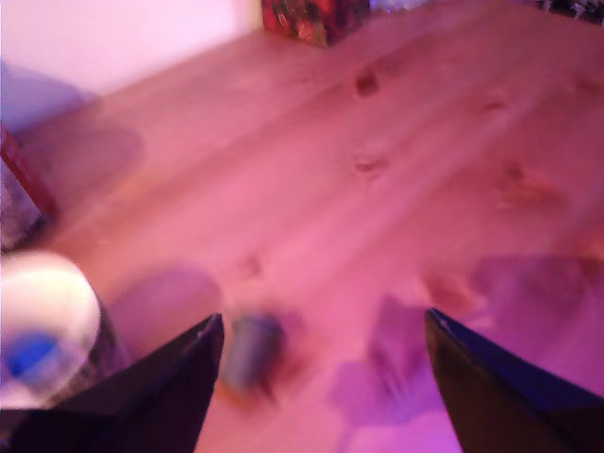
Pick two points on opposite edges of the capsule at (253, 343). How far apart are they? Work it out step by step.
True span: about 4.9 cm
Endpoints: (239, 389), (263, 315)
Span in pixels = sqrt((263 - 239)^2 + (389 - 315)^2) = 78 px
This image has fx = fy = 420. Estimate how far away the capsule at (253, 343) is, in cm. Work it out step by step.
Distance = focal length * true span / span in pixels = 420 * 4.9 / 78 = 26.4 cm
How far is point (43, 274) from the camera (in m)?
0.223
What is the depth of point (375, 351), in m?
0.265
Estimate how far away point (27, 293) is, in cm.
22.7
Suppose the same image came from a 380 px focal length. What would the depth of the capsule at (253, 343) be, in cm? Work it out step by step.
Distance = focal length * true span / span in pixels = 380 * 4.9 / 78 = 23.9 cm
